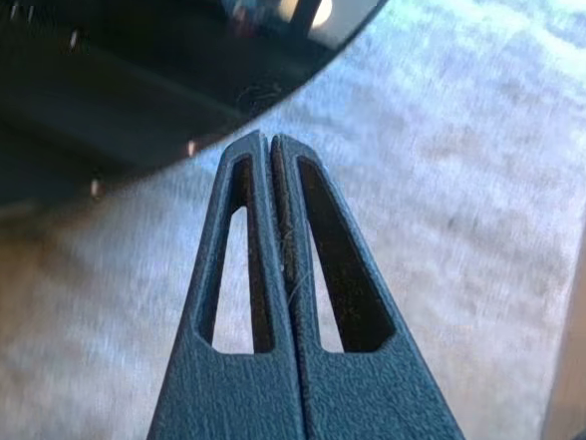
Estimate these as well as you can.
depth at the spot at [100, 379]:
74.0 cm
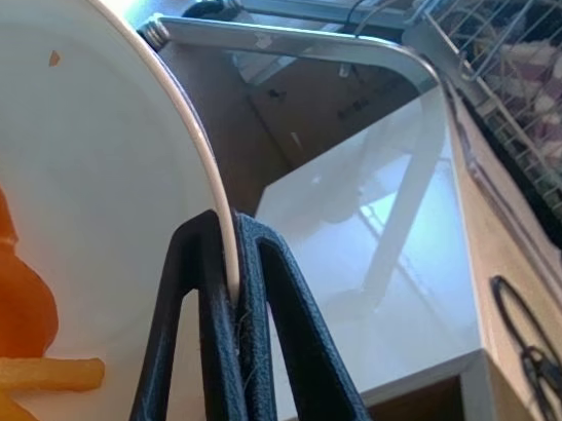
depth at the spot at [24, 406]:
16.5 cm
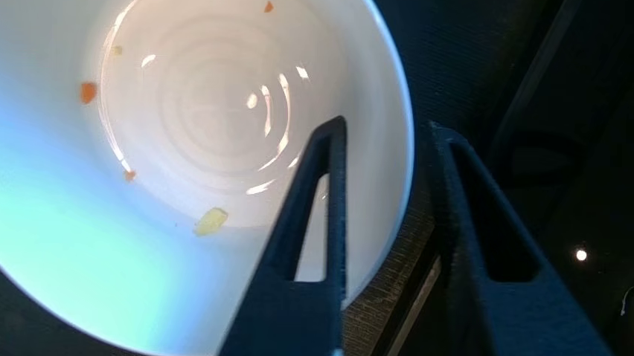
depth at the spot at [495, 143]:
15.4 cm
